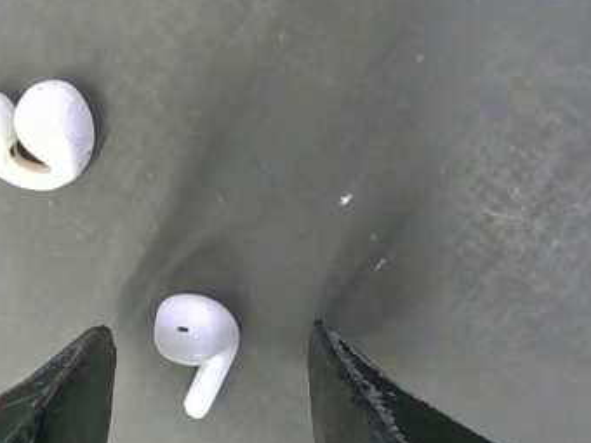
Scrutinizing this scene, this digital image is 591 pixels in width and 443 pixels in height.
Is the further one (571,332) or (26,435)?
(571,332)

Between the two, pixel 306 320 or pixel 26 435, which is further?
pixel 306 320

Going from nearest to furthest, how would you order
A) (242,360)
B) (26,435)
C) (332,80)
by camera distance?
(26,435)
(332,80)
(242,360)

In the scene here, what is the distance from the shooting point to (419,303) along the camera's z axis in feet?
0.48

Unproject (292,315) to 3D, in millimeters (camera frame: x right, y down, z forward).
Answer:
(-1, 21, 150)

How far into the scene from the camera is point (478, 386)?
5.95 inches

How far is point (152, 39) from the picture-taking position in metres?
0.13

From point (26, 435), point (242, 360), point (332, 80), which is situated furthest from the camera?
point (242, 360)

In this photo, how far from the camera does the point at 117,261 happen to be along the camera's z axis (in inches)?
5.88

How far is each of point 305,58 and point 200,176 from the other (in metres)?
0.03

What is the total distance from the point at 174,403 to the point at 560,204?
0.313 feet

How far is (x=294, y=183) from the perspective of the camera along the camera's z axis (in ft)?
0.46

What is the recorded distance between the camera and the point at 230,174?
141 millimetres

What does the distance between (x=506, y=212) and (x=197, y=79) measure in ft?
0.22

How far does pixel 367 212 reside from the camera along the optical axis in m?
0.14

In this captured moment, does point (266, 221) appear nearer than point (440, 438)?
No

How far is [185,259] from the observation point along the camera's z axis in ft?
0.48

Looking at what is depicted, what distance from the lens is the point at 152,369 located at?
0.16 metres

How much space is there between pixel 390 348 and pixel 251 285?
33mm

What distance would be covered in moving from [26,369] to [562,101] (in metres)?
0.13

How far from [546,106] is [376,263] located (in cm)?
4.4

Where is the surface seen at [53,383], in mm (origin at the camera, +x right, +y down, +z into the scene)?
(-38, 26, 103)

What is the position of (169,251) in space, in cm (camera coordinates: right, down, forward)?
(-2.8, 0.7, 14.8)
